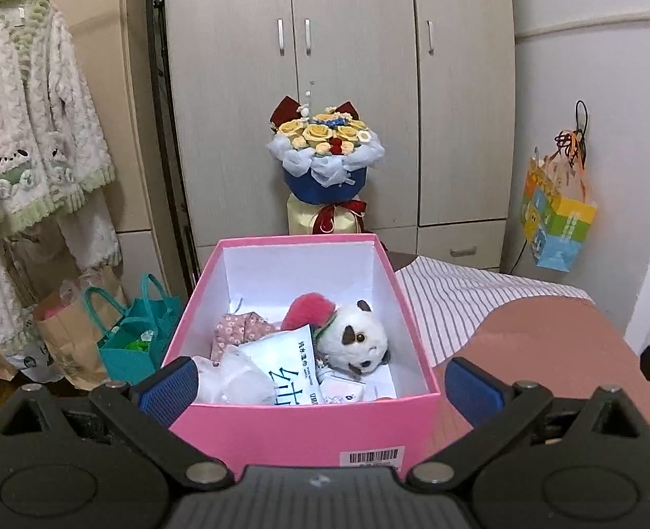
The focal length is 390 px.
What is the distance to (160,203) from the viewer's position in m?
1.236

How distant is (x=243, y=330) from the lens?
0.388 m

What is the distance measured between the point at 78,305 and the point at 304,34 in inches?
38.84

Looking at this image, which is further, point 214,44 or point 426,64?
point 426,64

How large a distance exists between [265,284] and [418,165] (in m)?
0.777

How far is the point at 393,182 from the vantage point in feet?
3.722

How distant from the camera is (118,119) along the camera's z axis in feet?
3.384

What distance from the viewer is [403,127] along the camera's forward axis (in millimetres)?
1064

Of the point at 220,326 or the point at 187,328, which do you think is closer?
the point at 187,328

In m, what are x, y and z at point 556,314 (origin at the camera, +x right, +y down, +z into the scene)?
(0.342, 0.073, 0.494)

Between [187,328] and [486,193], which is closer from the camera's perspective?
[187,328]

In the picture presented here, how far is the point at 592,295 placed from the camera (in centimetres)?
80.3

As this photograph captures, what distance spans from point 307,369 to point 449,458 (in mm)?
280

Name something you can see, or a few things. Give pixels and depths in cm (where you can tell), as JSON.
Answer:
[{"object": "bed", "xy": [547, 333], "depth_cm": 45.6}, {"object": "white-and-brown plush toy", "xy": [356, 339], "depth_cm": 37.5}, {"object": "floral pink cloth", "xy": [240, 325], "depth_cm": 38.8}, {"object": "white mesh puff", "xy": [236, 381]}, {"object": "pink box", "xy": [309, 430], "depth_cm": 24.5}]

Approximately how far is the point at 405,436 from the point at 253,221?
0.948 meters

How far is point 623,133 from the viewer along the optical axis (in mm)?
633

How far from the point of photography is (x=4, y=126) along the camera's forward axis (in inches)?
24.98

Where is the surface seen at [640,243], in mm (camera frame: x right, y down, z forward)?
(671, -48, 618)
